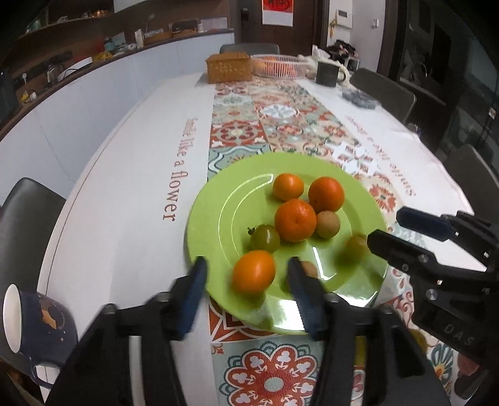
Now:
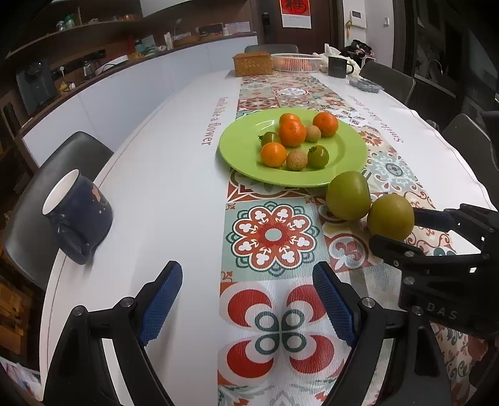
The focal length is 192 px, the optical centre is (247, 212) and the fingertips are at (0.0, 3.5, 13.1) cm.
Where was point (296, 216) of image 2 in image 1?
[300, 359]
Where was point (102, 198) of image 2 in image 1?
[57, 320]
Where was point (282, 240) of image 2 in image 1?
[284, 388]
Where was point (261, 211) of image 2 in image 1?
[257, 357]
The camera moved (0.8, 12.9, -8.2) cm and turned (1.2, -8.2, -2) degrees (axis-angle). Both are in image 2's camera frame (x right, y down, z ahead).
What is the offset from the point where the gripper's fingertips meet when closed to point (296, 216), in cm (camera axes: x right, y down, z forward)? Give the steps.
Same point in image 1: (300, 359)
Lens distortion: too large to triangulate
Estimated depth ≈ 19.8 cm
Right of the camera = (x - centre x) · depth / focal length = (296 - 247) · 19.8 / 192 = 5.1 cm
Down from the camera = (y - centre y) · depth / focal length = (216 - 212) · 19.8 / 192 = 0.4 cm
Offset = (right, down, depth) - fingertips = (5.1, 0.4, 19.8) - (0.0, 3.5, 13.1) = (5.1, -3.1, 6.7) cm
Is that point where the fingertips would close? no
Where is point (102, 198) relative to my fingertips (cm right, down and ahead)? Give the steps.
Same point in image 1: (57, 320)
Lens distortion: too large to triangulate
Estimated depth ≈ 20.8 cm
Right of the camera ≈ -19.9 cm
Down from the camera ≈ -2.0 cm
Offset = (right, down, depth) - fingertips = (-19.9, -2.0, 20.8) - (0.0, 3.5, 13.1) = (-19.9, -5.5, 7.7) cm
Is that point where the fingertips would close? no
